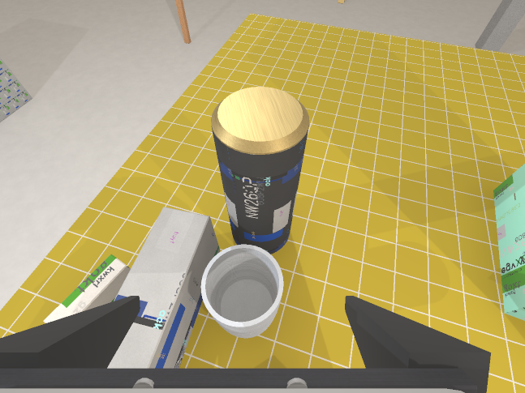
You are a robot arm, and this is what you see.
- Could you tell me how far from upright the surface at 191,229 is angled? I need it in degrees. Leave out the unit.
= 90
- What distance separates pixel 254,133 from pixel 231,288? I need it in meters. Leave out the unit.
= 0.137
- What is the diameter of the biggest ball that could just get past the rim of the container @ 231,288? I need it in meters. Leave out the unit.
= 0.045
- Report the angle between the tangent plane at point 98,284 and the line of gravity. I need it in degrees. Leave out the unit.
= 90
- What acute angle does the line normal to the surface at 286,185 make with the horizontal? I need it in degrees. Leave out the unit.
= 0
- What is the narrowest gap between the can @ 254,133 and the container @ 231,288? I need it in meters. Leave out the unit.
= 0.016
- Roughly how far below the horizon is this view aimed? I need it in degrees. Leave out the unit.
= 55
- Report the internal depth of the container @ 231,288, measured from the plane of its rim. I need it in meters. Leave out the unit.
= 0.057
